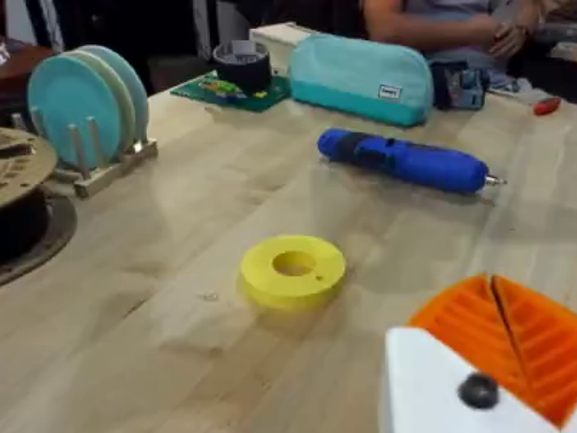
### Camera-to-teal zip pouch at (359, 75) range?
It's 76.8 centimetres away.

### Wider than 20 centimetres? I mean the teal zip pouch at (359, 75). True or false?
False

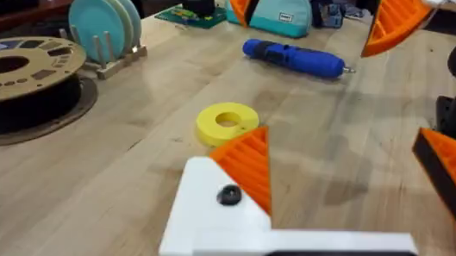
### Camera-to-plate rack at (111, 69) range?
It's 56.1 centimetres away.

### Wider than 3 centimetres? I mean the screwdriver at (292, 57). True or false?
True

